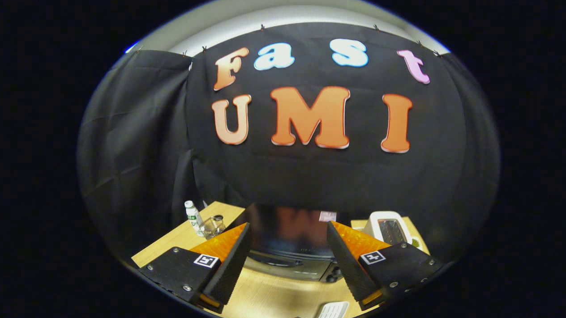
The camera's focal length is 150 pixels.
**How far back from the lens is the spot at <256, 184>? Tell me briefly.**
0.774 metres or so.

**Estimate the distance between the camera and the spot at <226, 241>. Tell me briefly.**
That's 0.098 metres.

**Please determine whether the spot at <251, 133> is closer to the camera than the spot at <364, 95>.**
no

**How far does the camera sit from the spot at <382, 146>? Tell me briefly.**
Roughly 0.494 metres from the viewpoint.

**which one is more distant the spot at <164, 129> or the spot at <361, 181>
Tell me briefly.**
The spot at <164, 129> is more distant.

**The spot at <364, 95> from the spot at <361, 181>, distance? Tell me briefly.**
approx 0.419 metres

